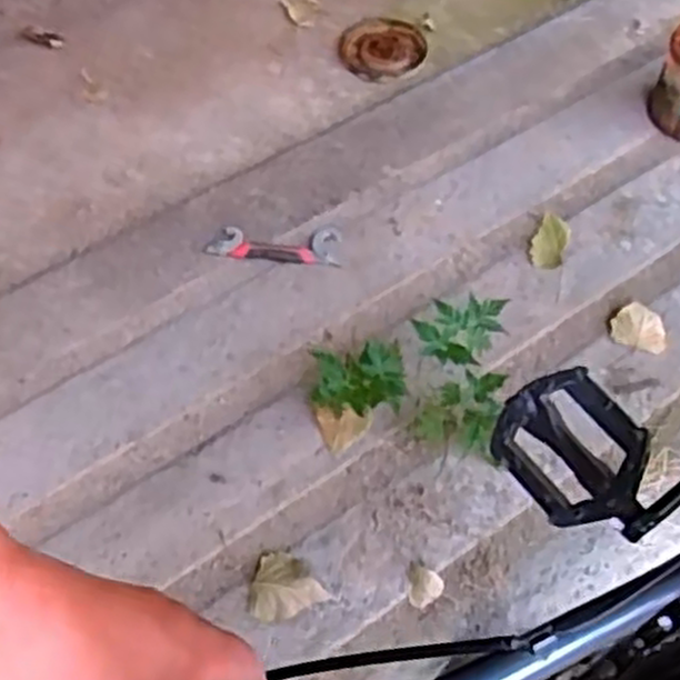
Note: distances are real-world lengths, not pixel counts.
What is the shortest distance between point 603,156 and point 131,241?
623 mm

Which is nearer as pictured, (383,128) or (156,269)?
(156,269)

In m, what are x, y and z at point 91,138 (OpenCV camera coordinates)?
(-0.344, -0.279, 1.194)

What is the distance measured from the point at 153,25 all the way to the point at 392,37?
1.233ft

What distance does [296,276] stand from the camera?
1.056 m

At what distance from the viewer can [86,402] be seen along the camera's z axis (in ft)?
3.186

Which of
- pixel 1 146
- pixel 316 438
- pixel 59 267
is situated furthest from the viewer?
pixel 1 146

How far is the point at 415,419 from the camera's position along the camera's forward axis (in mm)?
951

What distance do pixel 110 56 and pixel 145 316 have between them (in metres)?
0.478

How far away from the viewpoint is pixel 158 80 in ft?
4.111

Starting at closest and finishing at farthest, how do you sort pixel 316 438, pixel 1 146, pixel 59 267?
pixel 316 438 < pixel 59 267 < pixel 1 146

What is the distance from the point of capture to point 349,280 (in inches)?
41.23

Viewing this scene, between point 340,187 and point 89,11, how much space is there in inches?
21.86

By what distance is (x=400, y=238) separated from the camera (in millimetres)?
1076

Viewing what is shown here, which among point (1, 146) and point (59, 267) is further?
point (1, 146)

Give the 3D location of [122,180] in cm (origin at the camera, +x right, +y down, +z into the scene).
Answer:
(-29.1, -21.4, 115.6)

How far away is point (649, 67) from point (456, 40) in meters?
0.275

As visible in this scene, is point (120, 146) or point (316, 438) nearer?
point (316, 438)

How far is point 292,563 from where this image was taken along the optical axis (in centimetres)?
90.7

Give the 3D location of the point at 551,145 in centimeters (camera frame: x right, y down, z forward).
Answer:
(28.4, -26.1, 115.5)

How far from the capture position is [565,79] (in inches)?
48.41

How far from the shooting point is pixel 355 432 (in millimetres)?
957

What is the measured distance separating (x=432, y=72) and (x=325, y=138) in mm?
185
